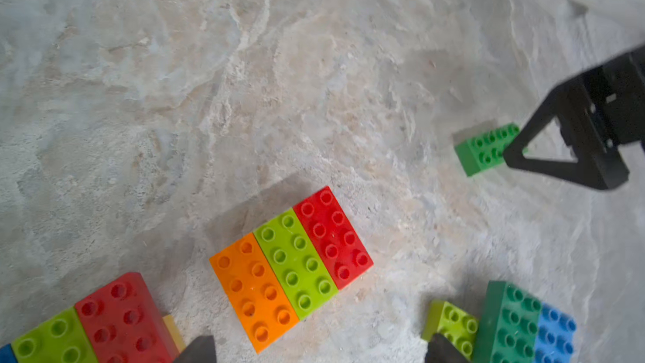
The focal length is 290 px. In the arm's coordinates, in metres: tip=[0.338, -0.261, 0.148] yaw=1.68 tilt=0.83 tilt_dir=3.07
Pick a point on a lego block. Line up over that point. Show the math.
Lego block: pixel (302, 273)
Going straight down, the gripper lands at: (292, 317)
Error right in the picture ≈ 0.006 m
Error up in the picture ≈ 0.025 m
Picture right, in the arm's axes = (cos(yaw), sin(yaw)) = (cos(1.68), sin(1.68)) = (-0.109, 0.994)
Picture up, in the arm's axes = (-sin(yaw), cos(yaw)) = (-0.994, -0.109)
Move = error right × picture right + error up × picture up = 0.006 × (-0.109, 0.994) + 0.025 × (-0.994, -0.109) = (-0.026, 0.003) m
New position = tip + move = (0.338, -0.261) + (-0.026, 0.003) = (0.312, -0.258) m
Length of the move = √((-0.026)² + 0.003²) = 0.026 m
Lined up before moving (within 0.02 m)? 0.026 ≥ 0.02, so no
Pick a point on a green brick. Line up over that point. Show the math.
Green brick: pixel (54, 353)
Going straight down, the gripper lands at: (292, 317)
Error right in the picture ≈ -0.127 m
Error up in the picture ≈ -0.015 m
Picture right, in the arm's axes = (cos(yaw), sin(yaw)) = (cos(1.68), sin(1.68)) = (-0.109, 0.994)
Picture up, in the arm's axes = (-sin(yaw), cos(yaw)) = (-0.994, -0.109)
Move = error right × picture right + error up × picture up = -0.127 × (-0.109, 0.994) + (-0.015) × (-0.994, -0.109) = (0.029, -0.125) m
New position = tip + move = (0.338, -0.261) + (0.029, -0.125) = (0.367, -0.386) m
Length of the move = √(0.029² + (-0.125)²) = 0.128 m
Lined up before moving (within 0.02 m)? 0.128 ≥ 0.02, so no
